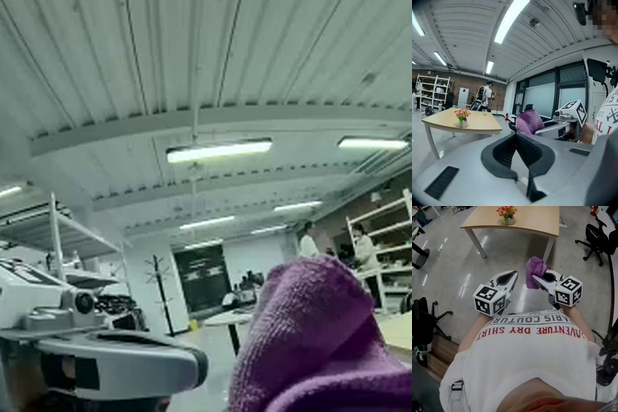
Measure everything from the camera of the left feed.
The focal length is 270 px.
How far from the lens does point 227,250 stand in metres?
5.893

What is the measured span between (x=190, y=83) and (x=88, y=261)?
2.840 m

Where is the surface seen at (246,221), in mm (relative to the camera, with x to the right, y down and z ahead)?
(902, 343, 6032)

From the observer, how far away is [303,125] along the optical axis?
135.43 inches

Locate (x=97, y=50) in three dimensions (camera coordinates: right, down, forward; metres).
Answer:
(-0.830, -1.180, 2.002)

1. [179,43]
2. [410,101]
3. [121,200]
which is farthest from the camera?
[121,200]

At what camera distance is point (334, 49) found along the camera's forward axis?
2.266m

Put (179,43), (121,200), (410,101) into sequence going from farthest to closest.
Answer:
(121,200) > (410,101) > (179,43)

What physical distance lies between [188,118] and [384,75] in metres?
2.193

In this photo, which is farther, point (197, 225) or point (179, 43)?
point (197, 225)

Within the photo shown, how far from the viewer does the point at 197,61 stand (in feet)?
7.429

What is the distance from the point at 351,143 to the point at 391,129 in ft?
3.819

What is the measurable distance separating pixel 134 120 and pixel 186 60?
34.83 inches

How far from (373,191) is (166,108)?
14.923ft

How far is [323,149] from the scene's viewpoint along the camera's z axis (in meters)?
4.380

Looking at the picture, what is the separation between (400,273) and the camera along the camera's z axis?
4458mm

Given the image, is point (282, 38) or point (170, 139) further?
point (170, 139)

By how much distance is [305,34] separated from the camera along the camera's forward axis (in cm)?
211.6

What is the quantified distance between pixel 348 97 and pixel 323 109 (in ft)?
1.128

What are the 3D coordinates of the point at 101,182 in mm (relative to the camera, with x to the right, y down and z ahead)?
(-1596, -384, 4221)

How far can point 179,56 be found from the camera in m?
2.235

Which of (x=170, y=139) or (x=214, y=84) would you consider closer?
(x=214, y=84)

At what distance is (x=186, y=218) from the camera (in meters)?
5.938
